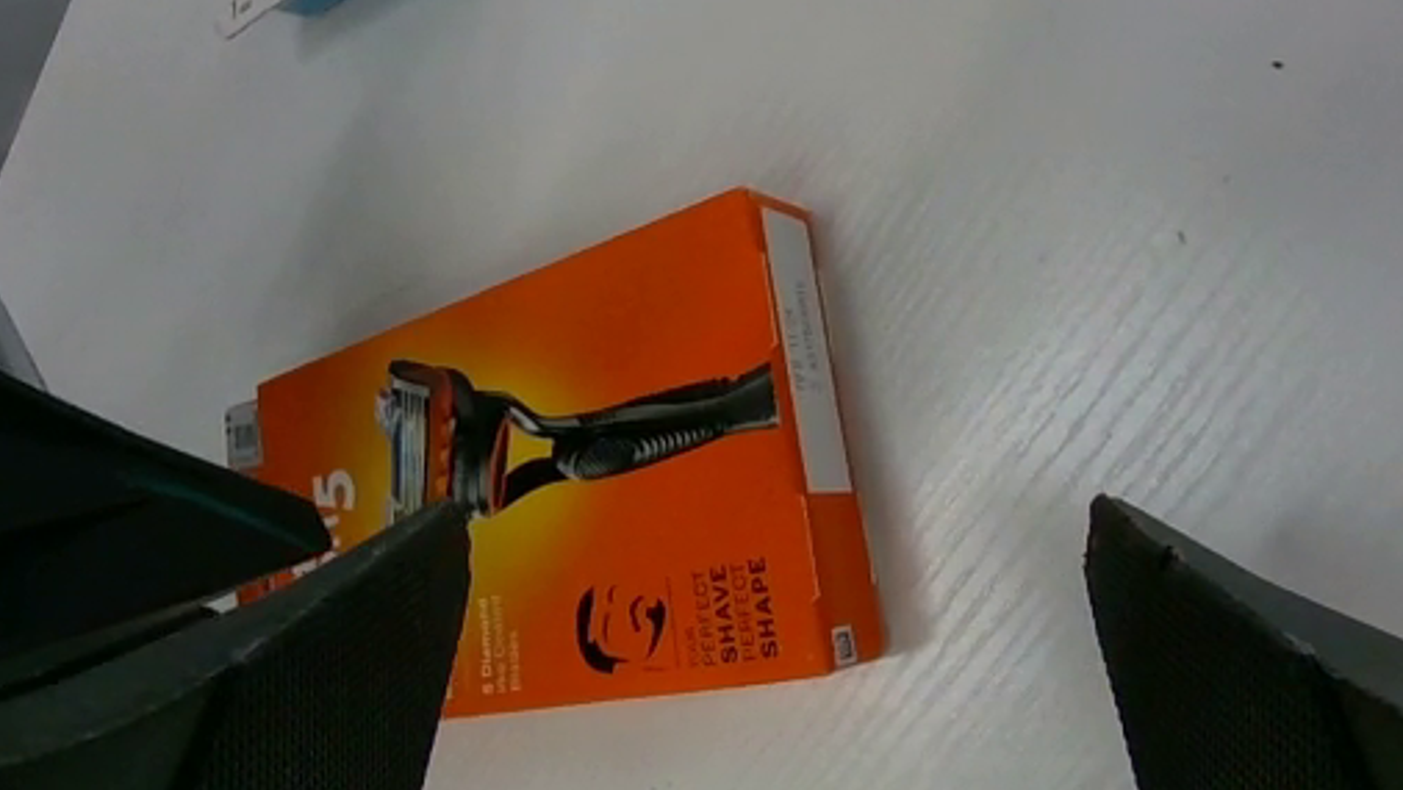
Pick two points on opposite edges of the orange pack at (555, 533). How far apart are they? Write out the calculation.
Actual span ~ 9.9 cm
Edges: (510, 280), (586, 700)
Span in the image = sqrt((586 - 510)**2 + (700 - 280)**2) = 427 px
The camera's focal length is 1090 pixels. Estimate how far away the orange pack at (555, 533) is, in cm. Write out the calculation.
Distance from the camera = focal length * actual span / span in the image = 1090 * 9.9 / 427 = 25.3 cm
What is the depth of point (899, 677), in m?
0.221
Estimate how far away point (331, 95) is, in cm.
34.3
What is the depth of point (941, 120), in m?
0.226
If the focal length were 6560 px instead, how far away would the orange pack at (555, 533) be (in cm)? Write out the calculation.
Distance from the camera = focal length * actual span / span in the image = 6560 * 9.9 / 427 = 152.1 cm
